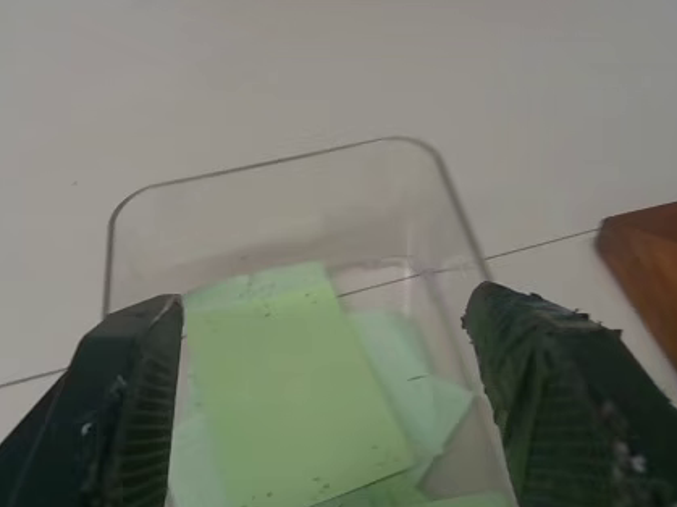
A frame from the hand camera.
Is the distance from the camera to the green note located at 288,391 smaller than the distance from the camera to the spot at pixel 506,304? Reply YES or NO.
NO
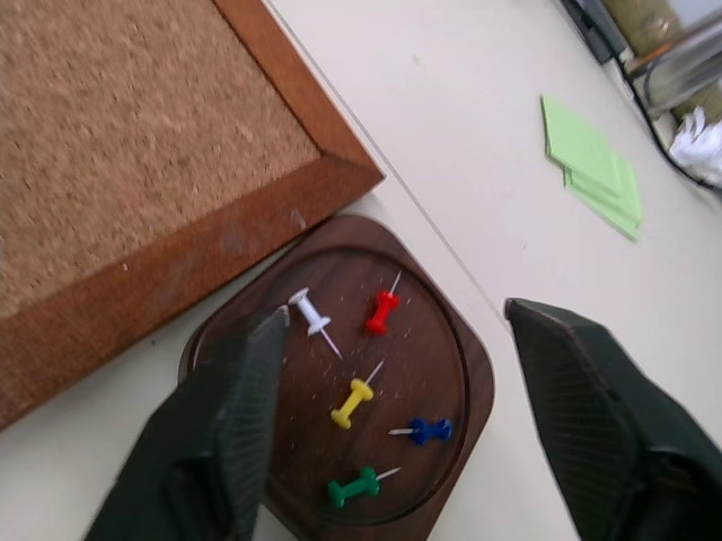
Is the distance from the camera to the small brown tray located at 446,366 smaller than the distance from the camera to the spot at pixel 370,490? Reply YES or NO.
NO
